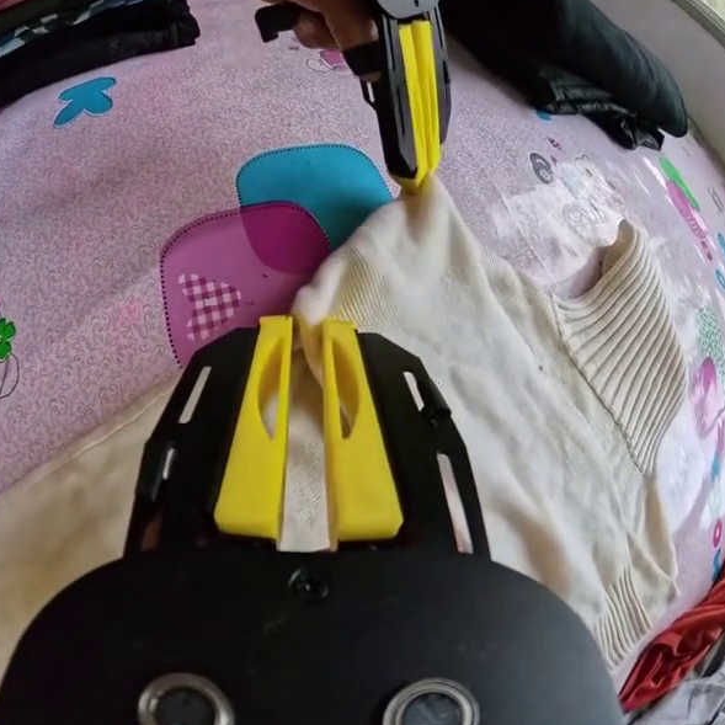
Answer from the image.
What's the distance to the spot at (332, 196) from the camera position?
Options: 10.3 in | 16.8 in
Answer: 10.3 in
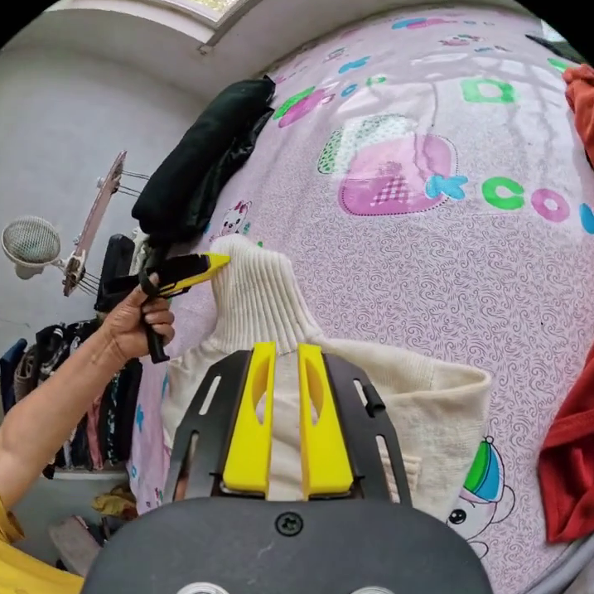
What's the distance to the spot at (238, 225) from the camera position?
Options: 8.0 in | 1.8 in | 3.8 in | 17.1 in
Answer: 17.1 in
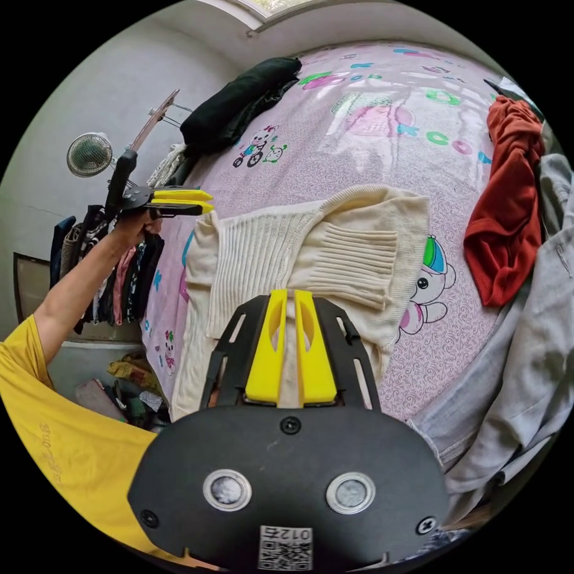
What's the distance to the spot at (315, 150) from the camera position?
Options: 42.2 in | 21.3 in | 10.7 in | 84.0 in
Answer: 10.7 in
